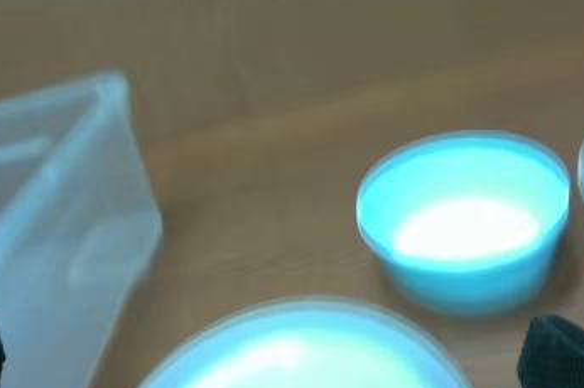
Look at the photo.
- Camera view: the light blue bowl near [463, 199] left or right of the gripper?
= right
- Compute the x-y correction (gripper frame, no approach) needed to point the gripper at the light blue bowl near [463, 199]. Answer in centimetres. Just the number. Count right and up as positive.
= 14.6, -12.2
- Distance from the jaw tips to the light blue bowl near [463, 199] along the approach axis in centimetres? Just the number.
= 26.3
